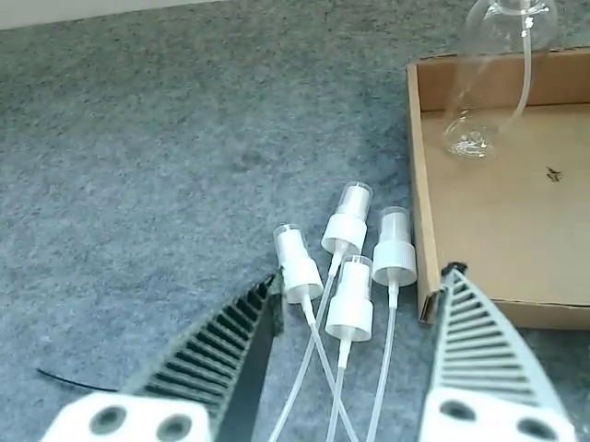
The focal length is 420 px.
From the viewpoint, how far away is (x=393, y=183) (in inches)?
10.26

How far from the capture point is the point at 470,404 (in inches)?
2.81

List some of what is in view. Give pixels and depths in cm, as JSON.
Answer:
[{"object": "cardboard box", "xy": [516, 212], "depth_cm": 23.6}]

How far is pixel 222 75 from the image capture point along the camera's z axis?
341 mm

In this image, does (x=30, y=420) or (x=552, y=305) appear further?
(x=30, y=420)

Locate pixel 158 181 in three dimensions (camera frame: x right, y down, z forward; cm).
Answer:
(-9.5, -2.7, 29.2)

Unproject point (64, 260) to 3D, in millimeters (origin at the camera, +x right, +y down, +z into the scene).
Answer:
(-148, 26, 270)

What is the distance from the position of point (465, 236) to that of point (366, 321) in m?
0.079

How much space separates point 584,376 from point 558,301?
36mm

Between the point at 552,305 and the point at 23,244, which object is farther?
the point at 23,244

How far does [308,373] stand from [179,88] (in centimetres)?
24.8

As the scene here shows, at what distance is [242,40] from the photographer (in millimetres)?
360

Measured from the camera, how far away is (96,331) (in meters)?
0.241

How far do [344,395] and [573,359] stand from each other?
10.9 cm

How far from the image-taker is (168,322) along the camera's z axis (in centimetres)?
23.6

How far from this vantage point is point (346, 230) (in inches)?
8.95

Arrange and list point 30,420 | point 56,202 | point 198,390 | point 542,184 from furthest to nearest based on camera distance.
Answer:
1. point 56,202
2. point 542,184
3. point 30,420
4. point 198,390

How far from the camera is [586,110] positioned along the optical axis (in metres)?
0.264
